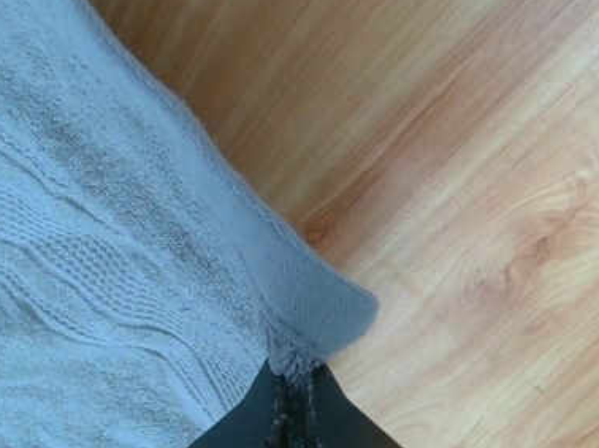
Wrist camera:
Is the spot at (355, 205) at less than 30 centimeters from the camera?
Yes.
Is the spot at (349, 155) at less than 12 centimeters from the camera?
No.
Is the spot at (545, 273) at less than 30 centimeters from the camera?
Yes.
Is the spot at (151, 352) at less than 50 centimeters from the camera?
Yes.
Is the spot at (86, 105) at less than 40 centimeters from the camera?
Yes.
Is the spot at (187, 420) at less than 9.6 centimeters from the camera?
No.
